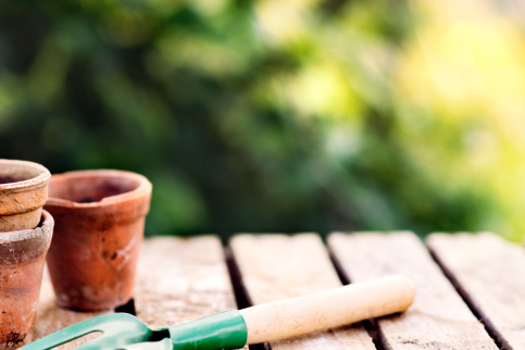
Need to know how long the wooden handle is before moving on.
10.4 cm.

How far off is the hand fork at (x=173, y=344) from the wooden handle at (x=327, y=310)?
10.5 cm.

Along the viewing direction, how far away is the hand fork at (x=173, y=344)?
51.0 cm.

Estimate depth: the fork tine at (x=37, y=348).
50.1 cm.

